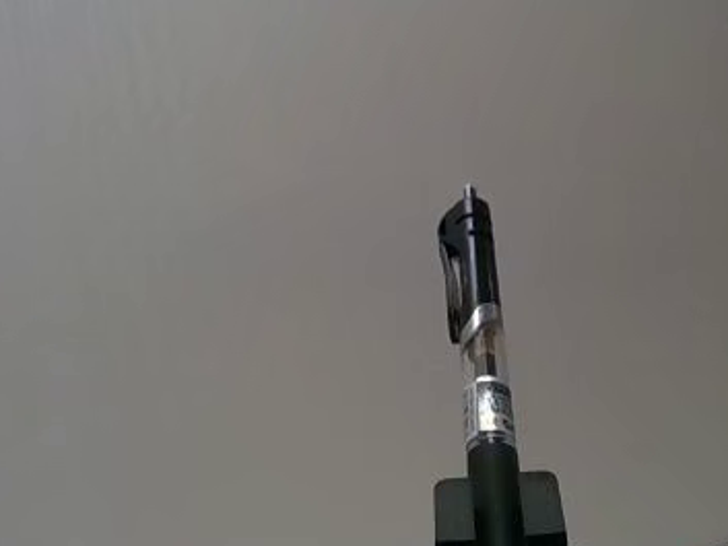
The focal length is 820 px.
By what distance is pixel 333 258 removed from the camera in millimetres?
436

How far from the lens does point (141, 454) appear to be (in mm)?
418

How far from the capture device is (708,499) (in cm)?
54.5

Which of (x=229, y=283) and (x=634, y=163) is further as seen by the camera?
(x=634, y=163)

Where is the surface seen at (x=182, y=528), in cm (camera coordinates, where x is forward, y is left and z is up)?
(42.9, 9.0, -12.8)

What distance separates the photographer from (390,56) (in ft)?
1.41

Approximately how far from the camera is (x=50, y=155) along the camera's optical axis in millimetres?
387

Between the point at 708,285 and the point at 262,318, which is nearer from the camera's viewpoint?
the point at 262,318

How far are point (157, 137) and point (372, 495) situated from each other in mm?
224

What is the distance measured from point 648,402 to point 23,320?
367 mm

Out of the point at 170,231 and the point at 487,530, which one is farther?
the point at 170,231

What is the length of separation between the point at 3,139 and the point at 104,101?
0.05m

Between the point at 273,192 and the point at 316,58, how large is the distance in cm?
7.2

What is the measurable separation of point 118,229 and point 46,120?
0.06 metres

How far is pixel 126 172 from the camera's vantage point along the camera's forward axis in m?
0.40

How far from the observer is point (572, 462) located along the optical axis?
0.50 m

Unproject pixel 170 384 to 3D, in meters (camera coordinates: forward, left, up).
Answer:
(0.418, 0.094, -0.054)

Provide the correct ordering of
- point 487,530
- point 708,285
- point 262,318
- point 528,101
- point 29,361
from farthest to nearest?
point 708,285
point 528,101
point 262,318
point 29,361
point 487,530

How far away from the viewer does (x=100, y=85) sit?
39.0cm

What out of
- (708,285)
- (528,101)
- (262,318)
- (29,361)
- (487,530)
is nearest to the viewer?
(487,530)

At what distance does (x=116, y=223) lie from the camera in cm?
40.0

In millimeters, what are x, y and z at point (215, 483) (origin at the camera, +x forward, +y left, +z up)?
(432, 74, -107)

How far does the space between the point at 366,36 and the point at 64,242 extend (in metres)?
0.18
